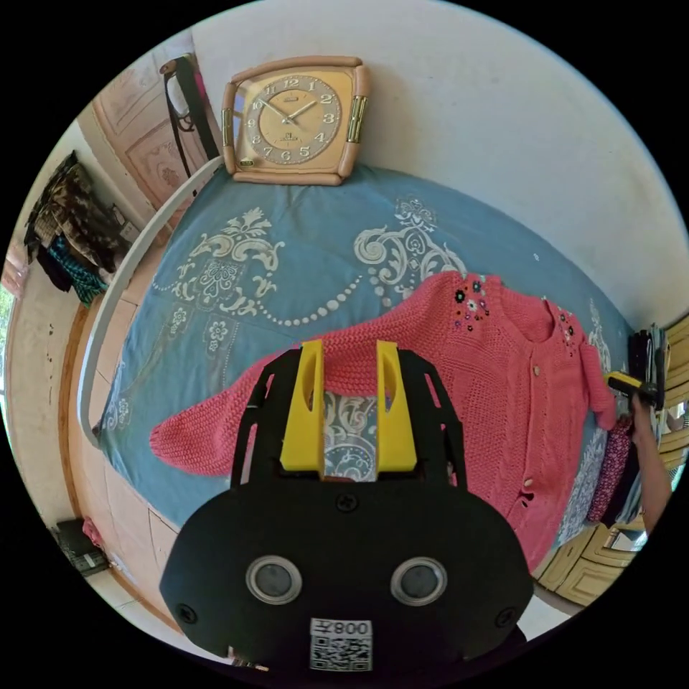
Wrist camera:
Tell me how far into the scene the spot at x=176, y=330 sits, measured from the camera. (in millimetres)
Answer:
314 millimetres
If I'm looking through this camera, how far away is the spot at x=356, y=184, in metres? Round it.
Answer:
0.41 metres
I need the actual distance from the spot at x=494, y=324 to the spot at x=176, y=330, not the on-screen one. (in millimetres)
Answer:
611 millimetres
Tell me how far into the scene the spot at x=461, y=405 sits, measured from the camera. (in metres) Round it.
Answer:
0.28 metres
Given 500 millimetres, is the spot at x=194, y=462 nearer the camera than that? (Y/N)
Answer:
Y
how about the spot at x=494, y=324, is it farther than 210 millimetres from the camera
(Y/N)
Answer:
Y
